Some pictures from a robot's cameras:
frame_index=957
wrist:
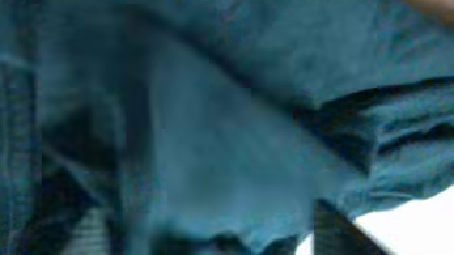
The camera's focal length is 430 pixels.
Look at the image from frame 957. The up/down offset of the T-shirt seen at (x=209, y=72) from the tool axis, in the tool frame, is 7 mm up.
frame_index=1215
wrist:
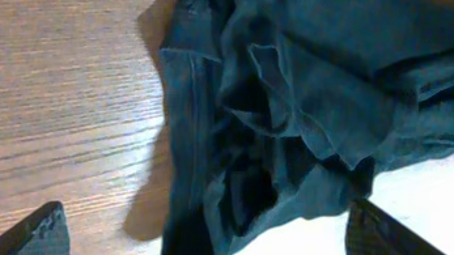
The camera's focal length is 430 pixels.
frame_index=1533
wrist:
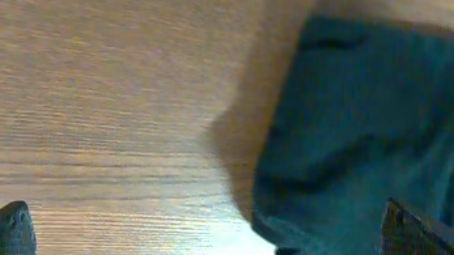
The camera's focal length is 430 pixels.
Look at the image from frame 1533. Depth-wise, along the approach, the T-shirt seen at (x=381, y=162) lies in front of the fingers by 163 mm.
